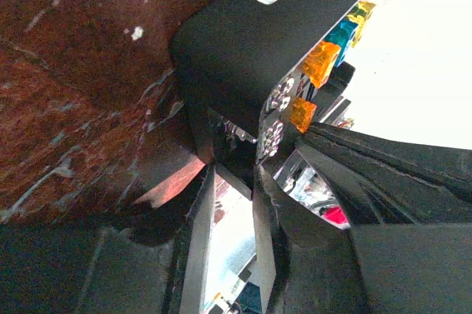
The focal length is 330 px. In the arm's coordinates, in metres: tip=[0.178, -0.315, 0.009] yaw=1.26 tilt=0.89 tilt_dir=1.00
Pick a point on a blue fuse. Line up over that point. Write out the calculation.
Blue fuse: pixel (342, 35)
Going straight down, the gripper lands at: (220, 167)
Offset right in the picture ≈ 0.048 m
Offset up in the picture ≈ 0.056 m
Picture right, in the arm's axes = (cos(yaw), sin(yaw)) = (cos(1.26), sin(1.26)) = (0.306, 0.952)
Picture up, in the arm's axes = (-sin(yaw), cos(yaw)) = (-0.952, 0.306)
Move = offset right × picture right + offset up × picture up = 0.048 × (0.306, 0.952) + 0.056 × (-0.952, 0.306) = (-0.039, 0.063) m
New position = tip + move = (0.178, -0.315) + (-0.039, 0.063) = (0.139, -0.252) m
Distance to move = √((-0.039)² + 0.063²) = 0.074 m
Lined up already (within 0.02 m)? 0.074 ≥ 0.02, so no
